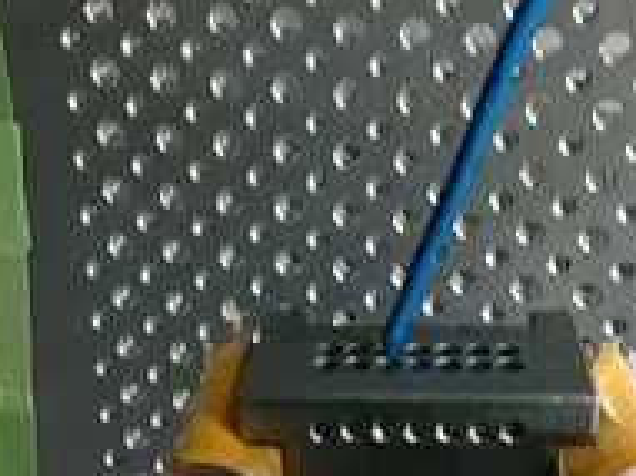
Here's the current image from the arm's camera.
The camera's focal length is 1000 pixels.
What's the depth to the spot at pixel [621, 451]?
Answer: Roughly 11.5cm from the viewpoint.
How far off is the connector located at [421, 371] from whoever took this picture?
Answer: It's 12.0cm away.
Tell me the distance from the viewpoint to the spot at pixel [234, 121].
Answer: It's 32.5cm away.
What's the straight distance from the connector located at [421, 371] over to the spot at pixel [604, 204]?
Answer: About 20.3cm apart.
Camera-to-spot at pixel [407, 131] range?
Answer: Close to 31.2cm.
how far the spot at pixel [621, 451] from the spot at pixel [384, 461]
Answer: Estimated: 2.8cm.
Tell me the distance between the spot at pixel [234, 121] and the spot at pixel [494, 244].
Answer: 9.3cm or so.
